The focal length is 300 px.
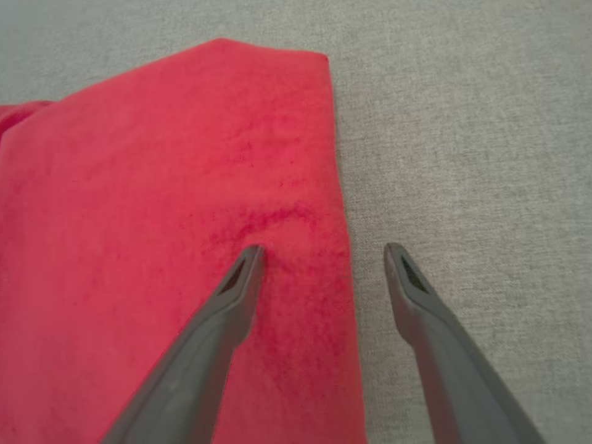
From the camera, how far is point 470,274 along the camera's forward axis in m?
0.116

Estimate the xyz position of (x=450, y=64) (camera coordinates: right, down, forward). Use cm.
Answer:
(7.7, -7.9, 14.7)

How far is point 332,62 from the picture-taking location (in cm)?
16.5

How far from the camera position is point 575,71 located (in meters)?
0.130

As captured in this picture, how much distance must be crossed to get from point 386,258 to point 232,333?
56 millimetres

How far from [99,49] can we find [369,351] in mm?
257

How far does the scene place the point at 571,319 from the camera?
0.331 feet

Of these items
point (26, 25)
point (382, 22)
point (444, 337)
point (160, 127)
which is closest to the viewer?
point (444, 337)

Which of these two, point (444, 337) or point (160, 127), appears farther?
point (160, 127)

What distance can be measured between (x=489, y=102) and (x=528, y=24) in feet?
0.180

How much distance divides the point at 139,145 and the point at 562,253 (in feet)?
0.593

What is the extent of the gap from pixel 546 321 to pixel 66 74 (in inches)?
12.14

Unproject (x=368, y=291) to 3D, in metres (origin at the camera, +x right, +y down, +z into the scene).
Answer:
(0.031, 0.029, 0.124)

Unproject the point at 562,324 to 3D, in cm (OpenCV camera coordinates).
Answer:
(10.3, 3.9, 10.1)

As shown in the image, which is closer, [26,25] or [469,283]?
[469,283]

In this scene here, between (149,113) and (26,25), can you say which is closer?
(149,113)

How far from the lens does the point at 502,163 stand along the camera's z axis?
0.125 meters

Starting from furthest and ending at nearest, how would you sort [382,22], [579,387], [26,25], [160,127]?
[26,25]
[382,22]
[160,127]
[579,387]

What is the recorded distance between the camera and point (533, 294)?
107 mm

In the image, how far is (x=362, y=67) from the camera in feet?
0.523

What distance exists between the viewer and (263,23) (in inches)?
7.53

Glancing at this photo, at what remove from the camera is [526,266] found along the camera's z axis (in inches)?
4.35

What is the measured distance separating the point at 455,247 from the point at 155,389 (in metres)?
0.114
